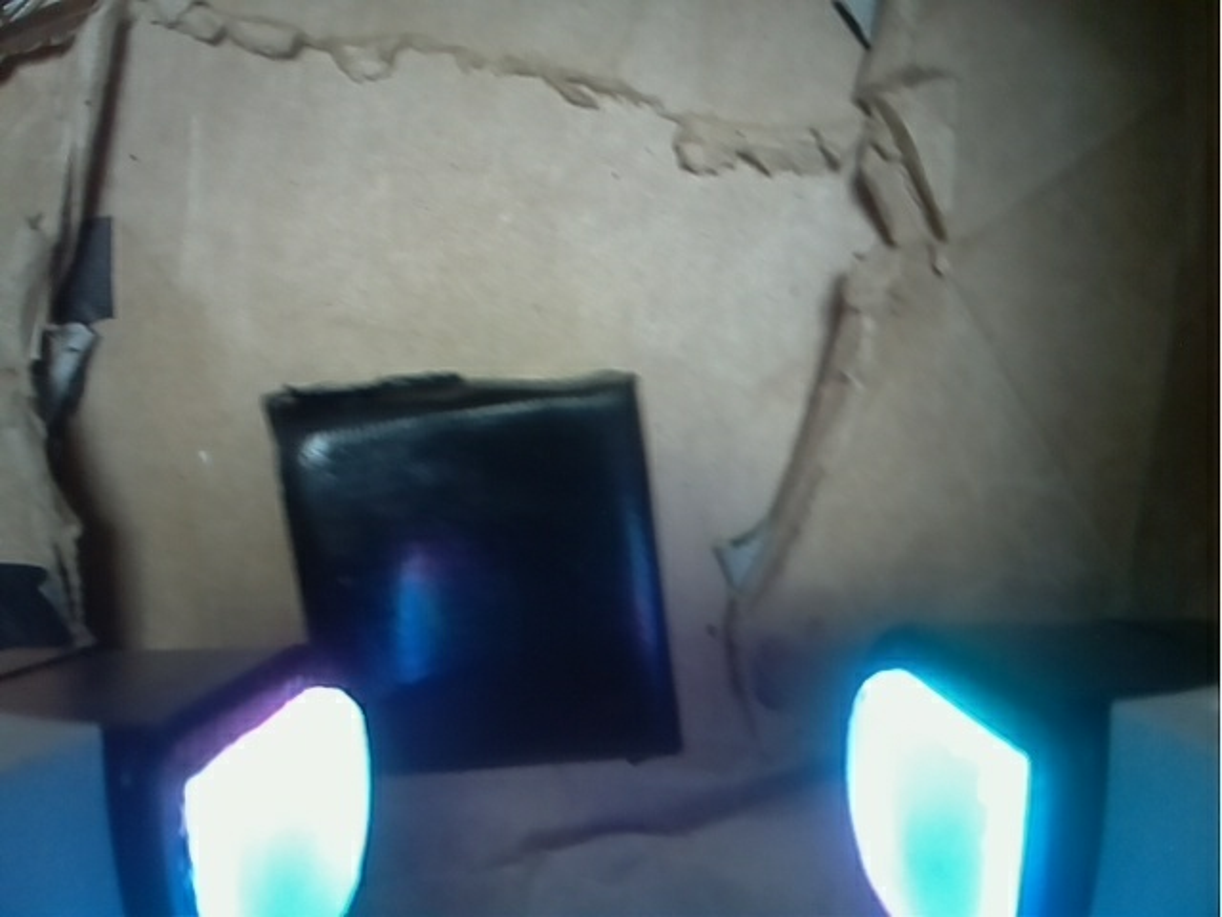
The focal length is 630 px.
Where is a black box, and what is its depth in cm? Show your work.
Location: (478, 564)
Endpoints: (301, 596), (655, 550)
Apparent size = √((655 − 301)² + (596 − 550)²) = 357 px
Physical size ≈ 4.1 cm
Distance from the camera = focal length × physical size ÷ apparent size = 630 × 4.1 ÷ 357 = 7.2 cm
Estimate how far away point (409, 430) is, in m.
0.069
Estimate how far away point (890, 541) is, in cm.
9.1
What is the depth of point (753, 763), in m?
0.093
